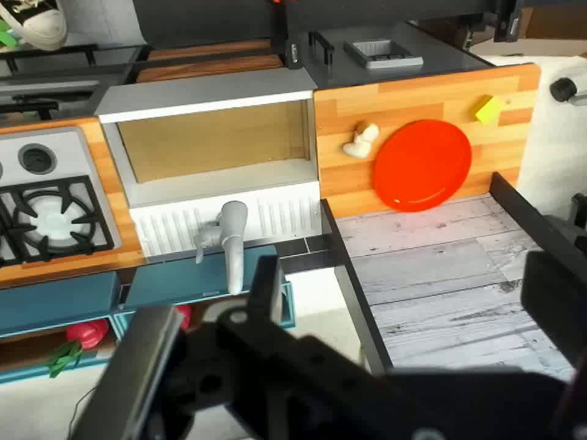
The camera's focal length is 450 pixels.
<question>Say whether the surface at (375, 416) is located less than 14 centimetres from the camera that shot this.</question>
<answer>yes</answer>
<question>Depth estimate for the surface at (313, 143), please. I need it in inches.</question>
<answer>Somewhere near 30.6 inches.</answer>
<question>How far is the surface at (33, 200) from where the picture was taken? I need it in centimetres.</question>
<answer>It's 75.0 centimetres away.</answer>
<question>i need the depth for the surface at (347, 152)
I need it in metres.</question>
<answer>Its depth is about 0.757 metres.</answer>
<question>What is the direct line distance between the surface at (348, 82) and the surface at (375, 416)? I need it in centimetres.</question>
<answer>Around 73.3 centimetres.</answer>
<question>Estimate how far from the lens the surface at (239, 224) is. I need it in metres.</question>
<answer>The camera is 0.742 metres from the surface at (239, 224).</answer>
